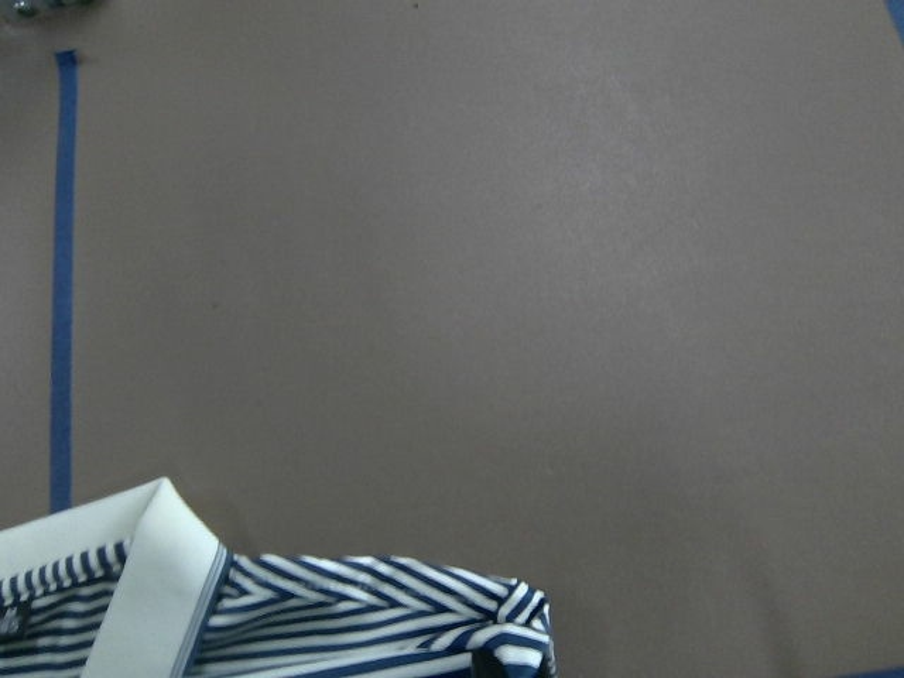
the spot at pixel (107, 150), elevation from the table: 0.000 m.
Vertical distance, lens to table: 0.260 m.
